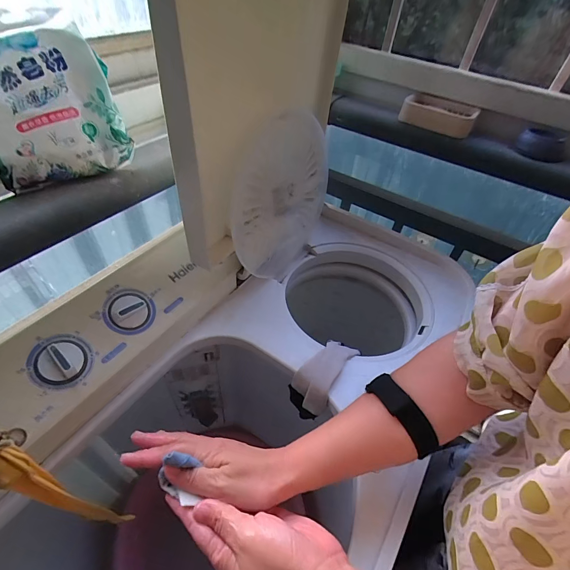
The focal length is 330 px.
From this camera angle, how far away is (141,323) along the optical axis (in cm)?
42.4

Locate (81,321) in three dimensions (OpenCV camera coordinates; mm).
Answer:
(-240, 43, 390)

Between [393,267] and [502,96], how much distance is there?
1.074 ft

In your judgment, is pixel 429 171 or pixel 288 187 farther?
pixel 429 171

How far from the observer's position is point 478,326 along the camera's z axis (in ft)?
0.86

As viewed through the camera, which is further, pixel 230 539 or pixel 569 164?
pixel 569 164

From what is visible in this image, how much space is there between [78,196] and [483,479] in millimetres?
481

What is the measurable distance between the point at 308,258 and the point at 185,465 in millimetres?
428

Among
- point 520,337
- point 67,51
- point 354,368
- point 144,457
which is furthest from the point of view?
point 354,368

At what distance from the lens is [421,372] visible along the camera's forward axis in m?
0.31

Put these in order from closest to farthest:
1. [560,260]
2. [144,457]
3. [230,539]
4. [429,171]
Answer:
[560,260] < [230,539] < [144,457] < [429,171]

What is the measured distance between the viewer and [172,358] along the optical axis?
1.508 ft

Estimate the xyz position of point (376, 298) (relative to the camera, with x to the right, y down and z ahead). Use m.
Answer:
(0.206, 0.030, 0.746)

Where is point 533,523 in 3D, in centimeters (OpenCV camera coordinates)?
(15.1, 14.5, 20.1)

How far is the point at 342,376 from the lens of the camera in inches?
17.59

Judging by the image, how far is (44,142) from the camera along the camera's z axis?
34.1 cm

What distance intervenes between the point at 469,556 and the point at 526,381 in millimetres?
137

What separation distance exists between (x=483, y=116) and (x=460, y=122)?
39 mm

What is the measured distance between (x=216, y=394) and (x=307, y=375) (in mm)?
294

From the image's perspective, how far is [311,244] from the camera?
64.2cm

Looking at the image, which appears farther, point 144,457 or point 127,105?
point 127,105

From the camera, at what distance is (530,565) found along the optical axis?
0.21 metres

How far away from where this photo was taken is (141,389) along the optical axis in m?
0.45
